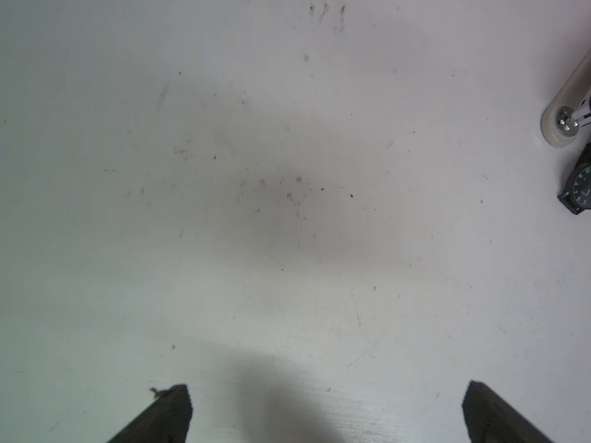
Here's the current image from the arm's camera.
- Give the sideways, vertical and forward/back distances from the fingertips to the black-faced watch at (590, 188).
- 244 millimetres to the right, 11 millimetres up and 189 millimetres forward in the gripper frame.
